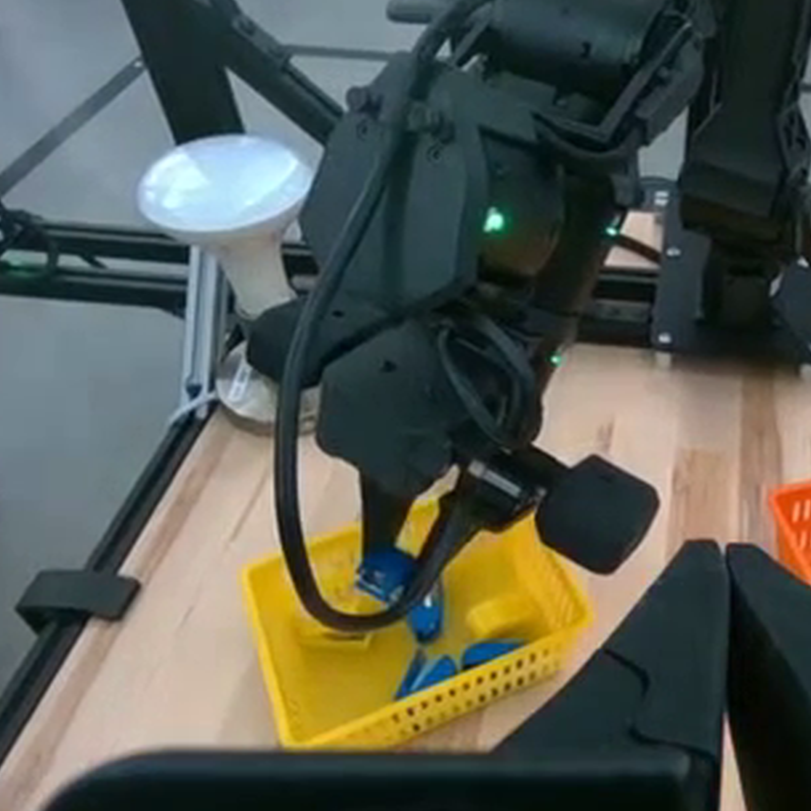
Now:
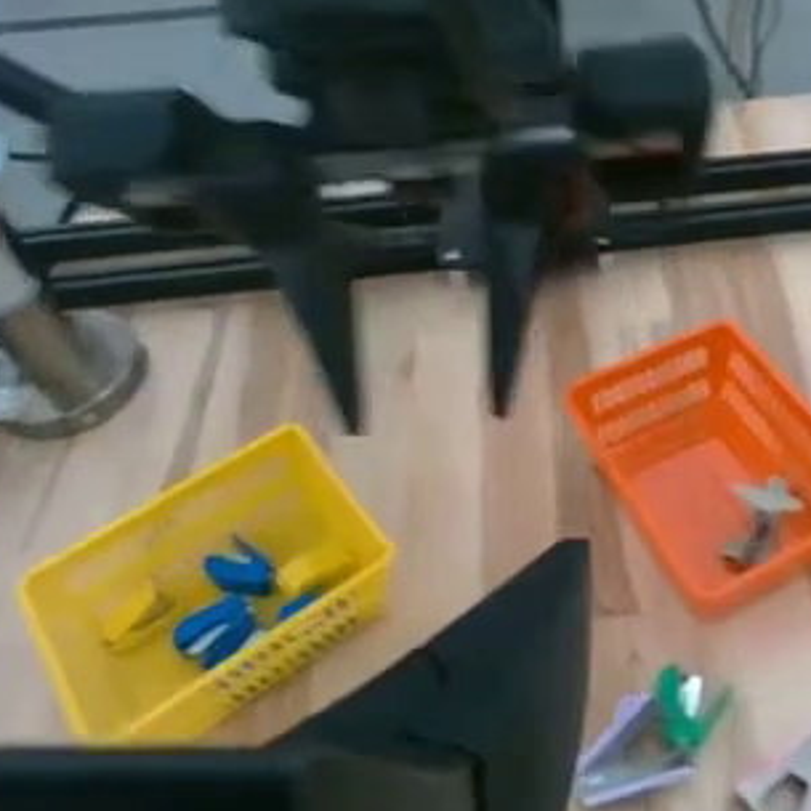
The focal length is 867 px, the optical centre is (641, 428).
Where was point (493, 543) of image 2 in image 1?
hidden
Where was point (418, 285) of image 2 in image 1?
[626, 359]
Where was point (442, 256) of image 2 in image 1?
[655, 338]
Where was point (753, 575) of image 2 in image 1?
out of view
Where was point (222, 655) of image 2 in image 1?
[412, 681]
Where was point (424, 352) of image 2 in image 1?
[622, 425]
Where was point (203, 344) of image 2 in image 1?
hidden
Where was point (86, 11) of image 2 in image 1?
[308, 44]
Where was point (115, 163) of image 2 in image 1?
moved
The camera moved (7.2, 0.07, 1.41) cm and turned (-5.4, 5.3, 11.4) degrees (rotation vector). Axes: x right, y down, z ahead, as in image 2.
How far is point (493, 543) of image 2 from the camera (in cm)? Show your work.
In image 1: hidden, so can't triangulate
Depth by eye ~ 48.8 cm
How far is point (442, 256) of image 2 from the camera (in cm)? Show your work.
In image 1: (655, 338)
Lens distortion: small
Corrected for the turn = (655, 338) rotated by (5.4, -5.3, -11.4) degrees = (548, 261)
Shift in x = 548 - 442 = 106 px
Pixels from centre = 548 - 641 = -93 px
Depth = (focal length * move right - pixels from centre * move ahead) / shift = (867 * 7.2 - (-93) * 1.41) / 106 = (6242.4 - (-131.13)) / 106 = 6373.53 / 106 = 60.1 cm
